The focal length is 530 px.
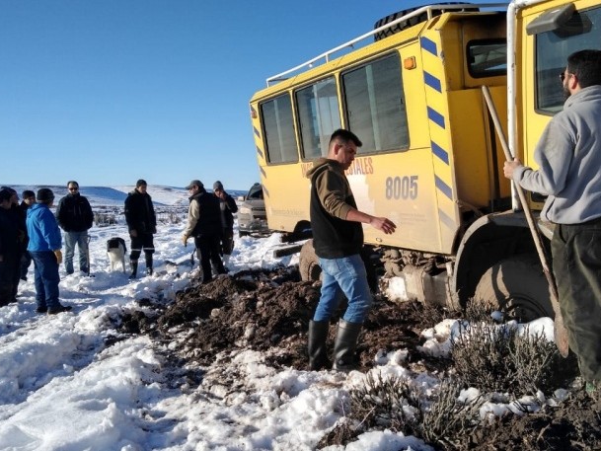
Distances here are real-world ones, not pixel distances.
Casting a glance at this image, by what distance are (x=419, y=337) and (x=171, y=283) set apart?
5.43 meters

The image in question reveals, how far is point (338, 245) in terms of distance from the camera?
4017mm

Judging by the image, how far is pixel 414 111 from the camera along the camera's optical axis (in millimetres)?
4899

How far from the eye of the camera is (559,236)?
9.90ft

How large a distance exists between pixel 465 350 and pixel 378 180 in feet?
7.98

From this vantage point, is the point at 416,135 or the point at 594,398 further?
the point at 416,135

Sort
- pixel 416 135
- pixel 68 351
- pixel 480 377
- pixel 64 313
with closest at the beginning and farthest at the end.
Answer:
1. pixel 480 377
2. pixel 416 135
3. pixel 68 351
4. pixel 64 313

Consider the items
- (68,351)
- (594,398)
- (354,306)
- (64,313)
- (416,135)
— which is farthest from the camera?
(64,313)

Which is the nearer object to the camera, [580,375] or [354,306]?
[580,375]

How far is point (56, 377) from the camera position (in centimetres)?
517

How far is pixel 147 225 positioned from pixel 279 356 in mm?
6791

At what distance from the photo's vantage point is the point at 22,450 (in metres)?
3.33

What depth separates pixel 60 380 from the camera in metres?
5.01

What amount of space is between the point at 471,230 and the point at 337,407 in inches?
73.2

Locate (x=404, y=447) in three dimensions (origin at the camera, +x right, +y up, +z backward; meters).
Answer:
(0.55, -1.18, -2.81)

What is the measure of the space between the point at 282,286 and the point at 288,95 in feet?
8.26

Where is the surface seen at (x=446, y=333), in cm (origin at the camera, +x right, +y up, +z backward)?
(122, -90, -442)

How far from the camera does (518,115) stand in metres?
4.05

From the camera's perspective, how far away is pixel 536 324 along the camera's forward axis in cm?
395

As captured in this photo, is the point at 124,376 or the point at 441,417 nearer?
the point at 441,417

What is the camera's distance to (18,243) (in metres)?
9.04

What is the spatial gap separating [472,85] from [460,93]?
0.16 metres

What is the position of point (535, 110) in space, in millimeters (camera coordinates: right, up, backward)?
(1754, 863, -3898)
